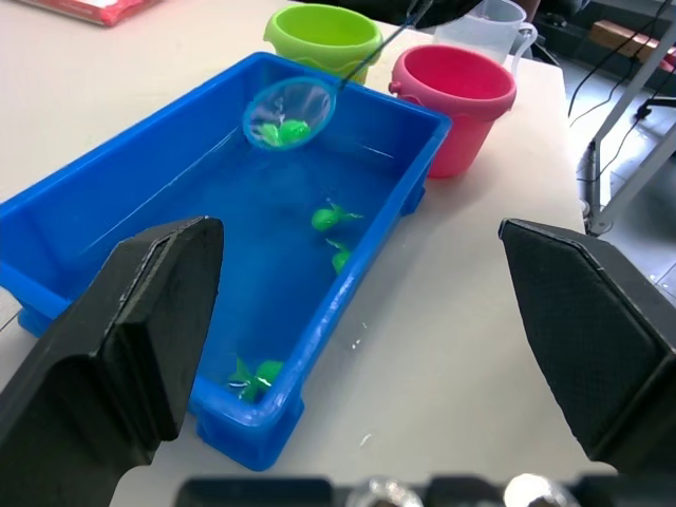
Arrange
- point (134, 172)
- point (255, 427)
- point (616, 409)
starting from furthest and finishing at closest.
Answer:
point (134, 172) → point (255, 427) → point (616, 409)

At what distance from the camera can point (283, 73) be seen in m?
0.343

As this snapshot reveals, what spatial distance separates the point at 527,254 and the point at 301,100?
28.8 centimetres

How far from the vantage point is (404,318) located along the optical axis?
0.874 ft

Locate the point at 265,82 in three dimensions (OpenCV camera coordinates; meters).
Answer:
(-0.058, -0.144, 0.350)

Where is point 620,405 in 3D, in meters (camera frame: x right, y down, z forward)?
(0.043, 0.023, 0.060)

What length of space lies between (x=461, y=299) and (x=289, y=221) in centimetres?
13.7

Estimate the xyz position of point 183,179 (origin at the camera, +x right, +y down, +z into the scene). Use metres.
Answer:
(-0.120, -0.058, 0.327)

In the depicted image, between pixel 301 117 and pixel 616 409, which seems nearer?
pixel 616 409

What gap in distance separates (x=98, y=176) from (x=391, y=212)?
0.173m

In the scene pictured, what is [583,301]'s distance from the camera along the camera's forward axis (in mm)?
67

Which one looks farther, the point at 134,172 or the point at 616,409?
the point at 134,172

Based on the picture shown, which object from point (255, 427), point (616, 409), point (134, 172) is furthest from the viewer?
point (134, 172)

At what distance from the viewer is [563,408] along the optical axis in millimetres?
76

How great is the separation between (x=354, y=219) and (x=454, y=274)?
87 millimetres

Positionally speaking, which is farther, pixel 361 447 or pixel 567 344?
pixel 361 447

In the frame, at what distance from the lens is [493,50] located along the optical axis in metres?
0.426

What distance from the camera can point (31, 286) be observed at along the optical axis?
0.191m

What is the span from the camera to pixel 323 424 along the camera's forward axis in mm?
211

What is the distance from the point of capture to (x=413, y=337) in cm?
25.7

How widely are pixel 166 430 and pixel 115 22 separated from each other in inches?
24.32

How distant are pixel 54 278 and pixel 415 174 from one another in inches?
8.95

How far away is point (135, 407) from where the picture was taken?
0.061 metres
